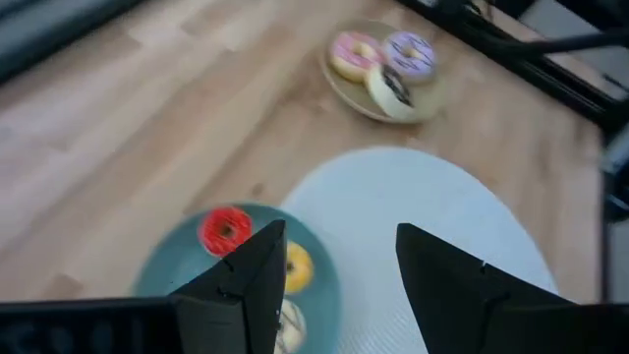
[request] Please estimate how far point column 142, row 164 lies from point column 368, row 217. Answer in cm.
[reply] 26.3
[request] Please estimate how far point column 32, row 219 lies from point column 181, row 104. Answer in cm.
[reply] 18.9
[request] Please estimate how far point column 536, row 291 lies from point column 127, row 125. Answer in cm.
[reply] 40.3
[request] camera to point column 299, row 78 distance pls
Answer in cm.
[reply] 45.8
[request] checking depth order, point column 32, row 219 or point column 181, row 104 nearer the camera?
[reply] point column 32, row 219
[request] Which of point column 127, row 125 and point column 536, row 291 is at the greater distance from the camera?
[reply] point column 127, row 125
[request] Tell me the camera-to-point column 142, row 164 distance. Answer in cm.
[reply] 34.5
